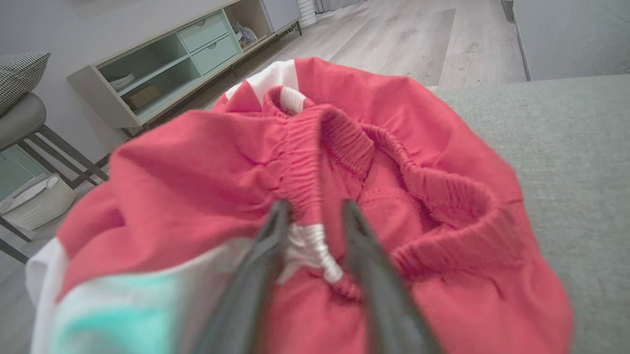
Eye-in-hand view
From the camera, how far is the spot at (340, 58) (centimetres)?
~158.1 cm

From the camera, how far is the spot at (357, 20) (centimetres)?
~224.8 cm

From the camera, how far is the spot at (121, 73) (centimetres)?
~150.1 cm

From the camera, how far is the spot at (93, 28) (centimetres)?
~135.9 cm

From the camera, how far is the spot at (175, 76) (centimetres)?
~174.3 cm

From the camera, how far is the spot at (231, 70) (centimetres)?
~218.8 cm

